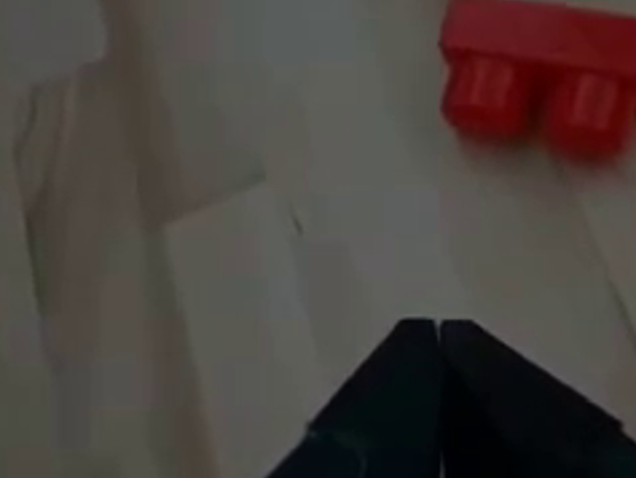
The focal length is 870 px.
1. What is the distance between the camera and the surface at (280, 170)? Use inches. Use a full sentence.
The z-distance from the camera to the surface at (280, 170) is 12.0 in.
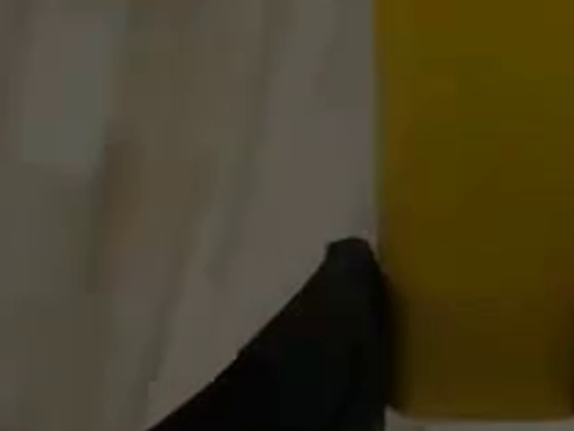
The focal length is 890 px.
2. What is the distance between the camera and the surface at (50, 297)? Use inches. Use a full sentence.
The z-distance from the camera to the surface at (50, 297) is 9.2 in.
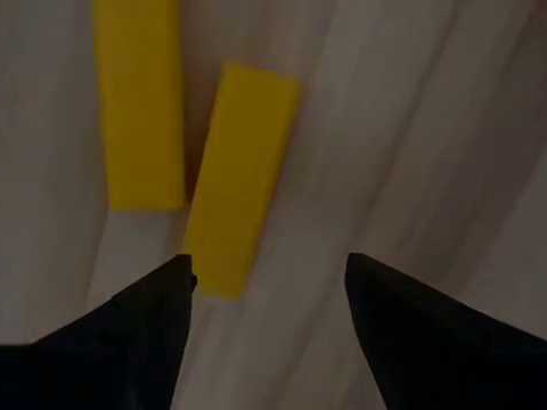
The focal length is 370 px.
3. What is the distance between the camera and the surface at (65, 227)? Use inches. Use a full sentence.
The z-distance from the camera to the surface at (65, 227) is 5.1 in.
